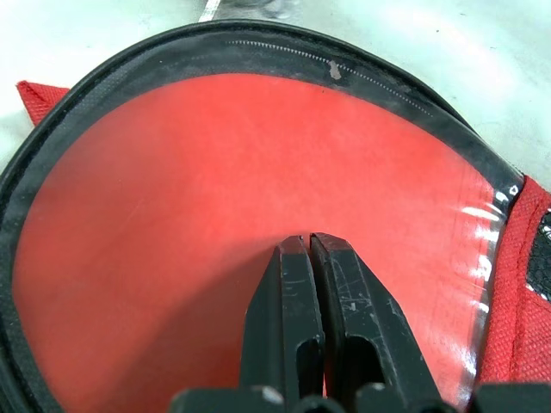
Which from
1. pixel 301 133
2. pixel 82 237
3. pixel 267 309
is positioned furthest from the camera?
pixel 301 133

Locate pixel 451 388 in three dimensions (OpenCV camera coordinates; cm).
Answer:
(5.3, 5.4, 9.9)

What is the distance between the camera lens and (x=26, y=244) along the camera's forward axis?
0.087m

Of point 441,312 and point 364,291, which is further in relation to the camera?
point 441,312

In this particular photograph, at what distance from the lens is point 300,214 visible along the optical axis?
0.385ft

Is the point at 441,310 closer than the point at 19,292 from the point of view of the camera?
No

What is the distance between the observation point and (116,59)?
108mm

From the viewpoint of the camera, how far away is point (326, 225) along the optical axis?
0.119m

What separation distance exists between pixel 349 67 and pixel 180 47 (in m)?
0.072

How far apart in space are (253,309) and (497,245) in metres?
0.111

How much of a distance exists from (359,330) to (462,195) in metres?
0.103

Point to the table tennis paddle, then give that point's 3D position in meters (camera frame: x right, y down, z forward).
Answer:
[214,214], at (-0.019, 0.002, 0.110)

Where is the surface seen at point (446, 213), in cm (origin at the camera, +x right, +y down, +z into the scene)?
(6.8, 0.2, 13.3)

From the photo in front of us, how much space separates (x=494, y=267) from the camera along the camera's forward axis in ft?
0.413

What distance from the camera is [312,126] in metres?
0.134

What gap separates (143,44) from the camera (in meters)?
0.114

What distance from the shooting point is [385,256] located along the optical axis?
0.390 ft

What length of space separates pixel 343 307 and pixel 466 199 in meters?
0.101
